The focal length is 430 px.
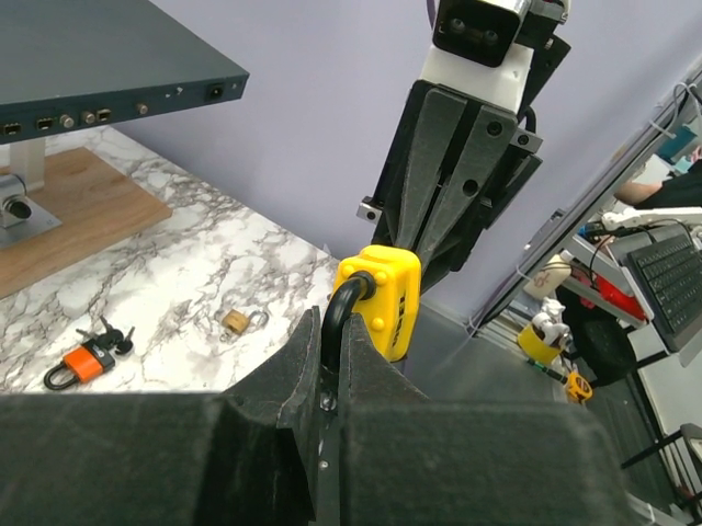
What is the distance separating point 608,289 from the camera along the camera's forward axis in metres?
1.385

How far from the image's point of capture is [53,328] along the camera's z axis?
0.562 meters

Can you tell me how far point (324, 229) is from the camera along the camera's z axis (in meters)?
0.961

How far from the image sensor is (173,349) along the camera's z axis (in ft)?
2.027

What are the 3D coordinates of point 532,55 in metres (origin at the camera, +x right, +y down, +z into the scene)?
(0.106, -0.127, 0.254)

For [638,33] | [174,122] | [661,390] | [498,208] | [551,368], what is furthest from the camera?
[661,390]

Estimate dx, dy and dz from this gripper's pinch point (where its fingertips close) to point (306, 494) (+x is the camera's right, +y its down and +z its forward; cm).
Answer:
(-0.1, 1.7, -8.2)

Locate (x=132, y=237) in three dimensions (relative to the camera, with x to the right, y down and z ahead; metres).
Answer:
(-0.379, -0.053, 0.729)

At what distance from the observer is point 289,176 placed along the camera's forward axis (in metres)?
0.912

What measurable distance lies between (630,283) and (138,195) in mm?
826

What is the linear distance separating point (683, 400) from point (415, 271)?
297.2 centimetres

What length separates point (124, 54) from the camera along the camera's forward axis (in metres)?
0.512

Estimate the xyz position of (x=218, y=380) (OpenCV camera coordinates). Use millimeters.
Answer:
(-194, 161, 613)

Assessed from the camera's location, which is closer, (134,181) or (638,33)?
(638,33)

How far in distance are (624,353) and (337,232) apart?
126.2 cm

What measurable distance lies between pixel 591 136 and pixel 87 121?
73.2cm

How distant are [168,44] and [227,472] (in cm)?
68.3

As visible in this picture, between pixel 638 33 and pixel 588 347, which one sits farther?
pixel 588 347

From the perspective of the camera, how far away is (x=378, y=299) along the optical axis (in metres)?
0.162

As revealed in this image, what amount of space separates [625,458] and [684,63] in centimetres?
218.1

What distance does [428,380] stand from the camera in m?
0.792

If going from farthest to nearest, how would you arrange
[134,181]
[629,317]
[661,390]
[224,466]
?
[661,390], [629,317], [134,181], [224,466]

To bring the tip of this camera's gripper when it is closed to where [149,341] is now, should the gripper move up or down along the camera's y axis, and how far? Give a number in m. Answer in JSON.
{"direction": "down", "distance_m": 0.086}

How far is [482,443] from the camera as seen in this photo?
0.102 feet

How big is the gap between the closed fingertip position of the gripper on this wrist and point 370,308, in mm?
20

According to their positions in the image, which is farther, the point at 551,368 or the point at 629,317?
the point at 629,317

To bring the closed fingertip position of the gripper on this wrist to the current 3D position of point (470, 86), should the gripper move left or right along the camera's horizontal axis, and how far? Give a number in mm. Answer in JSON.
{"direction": "right", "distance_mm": 70}
